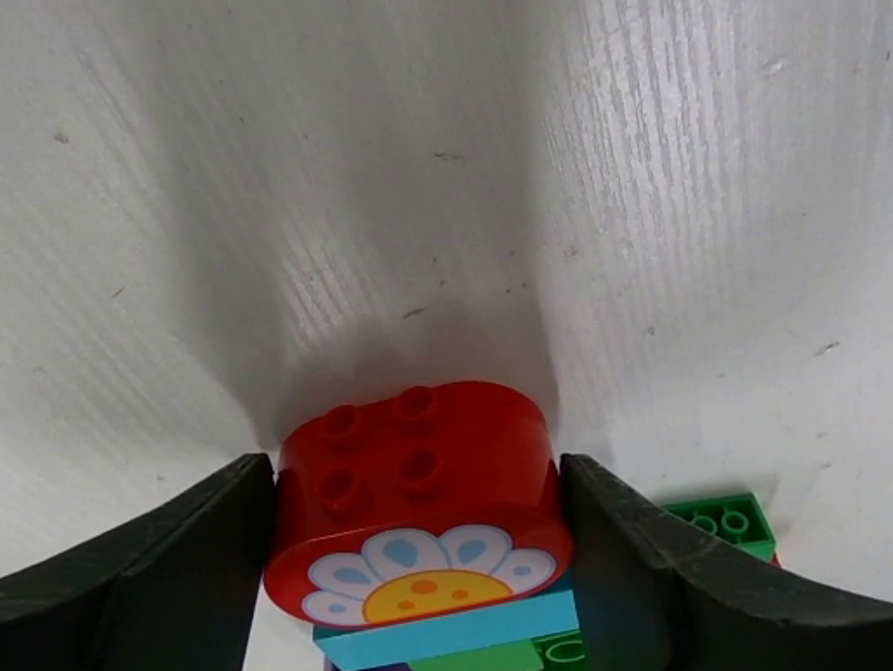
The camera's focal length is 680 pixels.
Sliding the camera sideways to get the green lego at (734,518) out of the shot quickest, which way should it move, right or left?

left

If a push sent the green lego at (734,518) sliding away from the green brick at (516,657), which direction would it head from the camera's viewpoint, left or right?

right

